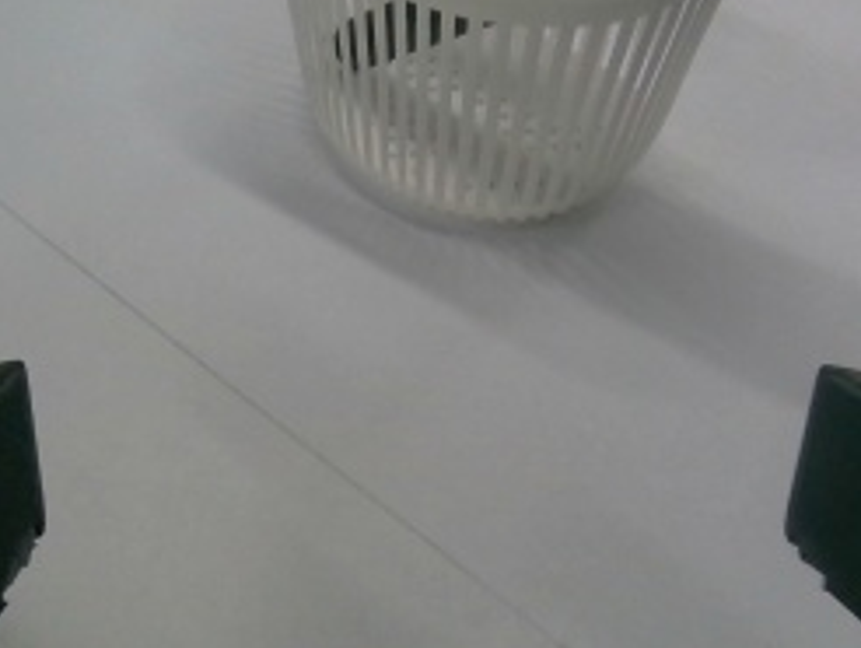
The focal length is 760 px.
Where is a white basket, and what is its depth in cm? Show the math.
Location: (488, 124)
Opposite edges: (306, 75), (684, 75)
Size in the image = 684 - 306 = 378 px
Actual size ≈ 11.3 cm
Distance from the camera = focal length × actual size / size in the image = 760 × 11.3 / 378 = 22.7 cm
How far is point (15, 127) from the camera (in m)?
0.299
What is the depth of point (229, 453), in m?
0.221
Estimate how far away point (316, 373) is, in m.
0.232
